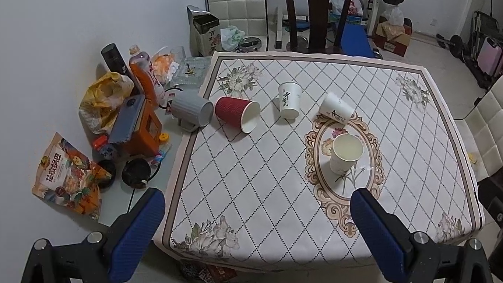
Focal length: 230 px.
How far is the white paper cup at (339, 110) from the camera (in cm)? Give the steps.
True size: about 8.9 cm
Opposite edges: (322, 100), (350, 117)
Size in pixels = sqrt((350 - 322)^2 + (117 - 100)^2) = 33 px
Depth = focal length * true size / size in pixels = 230 * 8.9 / 33 = 62.0 cm
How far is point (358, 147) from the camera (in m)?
0.466
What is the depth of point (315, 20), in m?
1.267
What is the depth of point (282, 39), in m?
2.206
